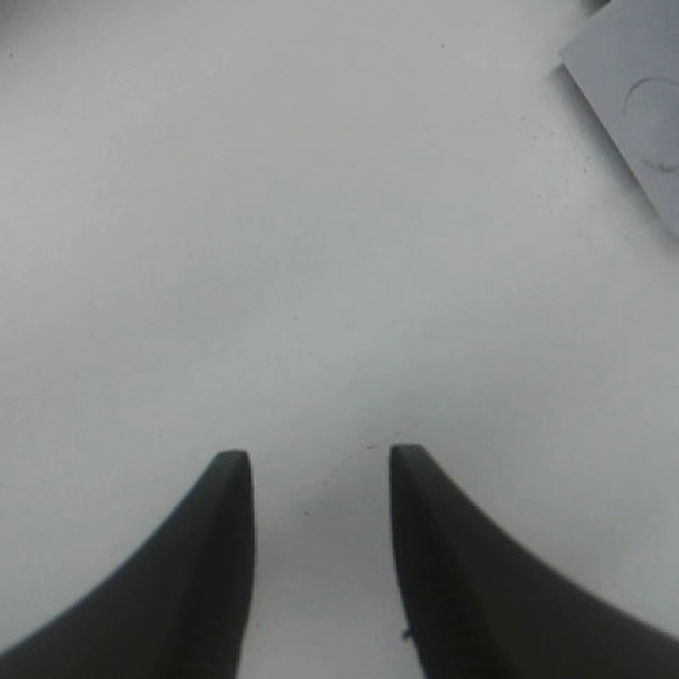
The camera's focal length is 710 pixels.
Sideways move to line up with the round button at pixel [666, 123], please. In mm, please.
right by 123

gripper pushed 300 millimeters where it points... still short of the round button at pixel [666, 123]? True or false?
False

